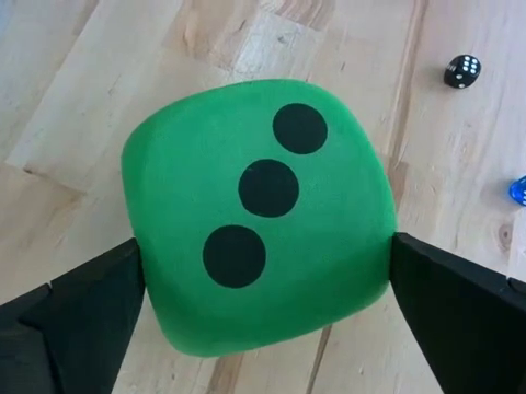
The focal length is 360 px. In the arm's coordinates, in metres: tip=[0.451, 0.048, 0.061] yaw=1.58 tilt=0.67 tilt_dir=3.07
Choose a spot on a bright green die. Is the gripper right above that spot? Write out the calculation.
Bright green die: at (256, 186)
Spot straight below the gripper: (275, 255)
Offset right in the image ≈ -0.007 m
Offset up in the image ≈ 0.017 m
Image right, in the arm's axes = (cos(yaw), sin(yaw)) = (cos(1.58), sin(1.58)) = (-0.009, 1.000)
Image up, in the arm's axes = (-sin(yaw), cos(yaw)) = (-1.000, -0.009)
Move = offset right × image right + offset up × image up = -0.007 × (-0.009, 1.000) + 0.017 × (-1.000, -0.009) = (-0.017, -0.007) m
New position = tip + move = (0.451, 0.048) + (-0.017, -0.007) = (0.434, 0.041) m
Length of the move = √((-0.017)² + (-0.007)²) = 0.018 m
Lined up (within 0.02 m)? 0.018 < 0.02, so yes
